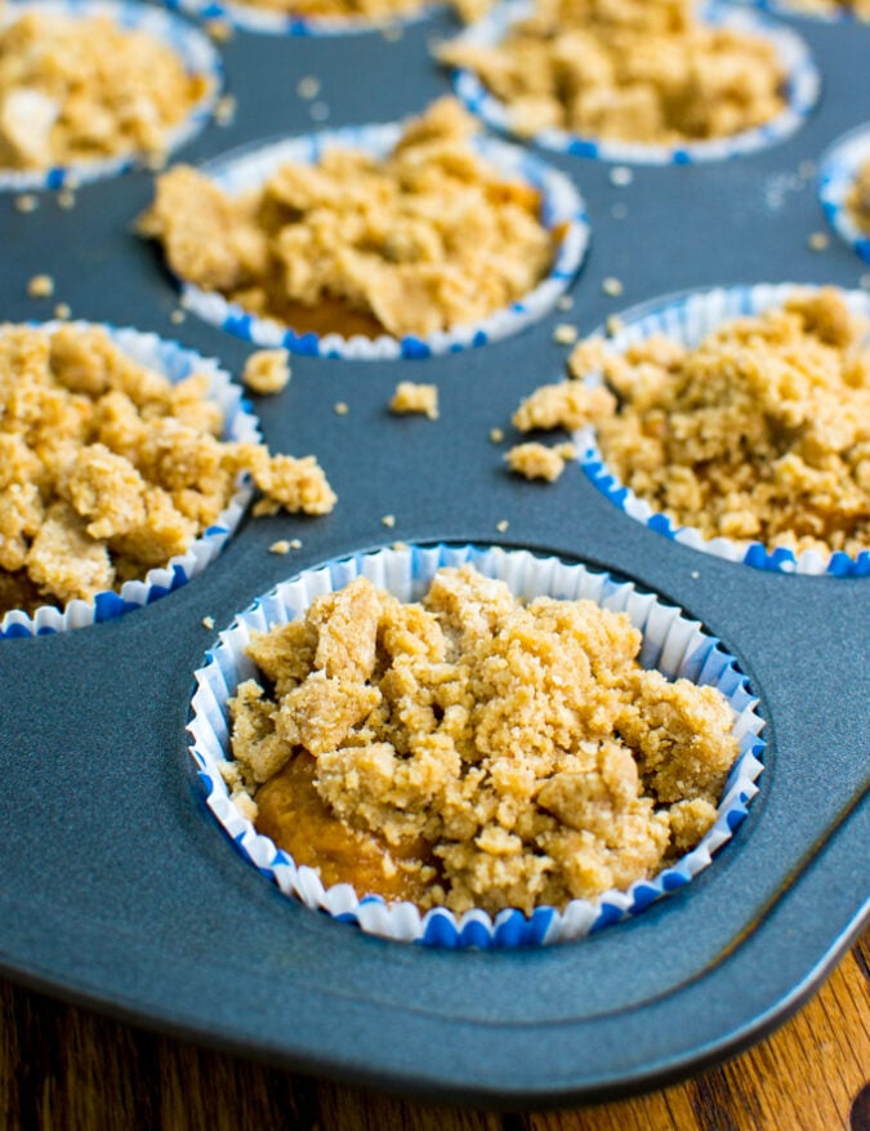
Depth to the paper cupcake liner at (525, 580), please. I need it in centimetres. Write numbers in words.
Twenty-five centimetres.

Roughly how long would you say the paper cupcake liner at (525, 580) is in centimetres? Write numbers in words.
Seven centimetres.

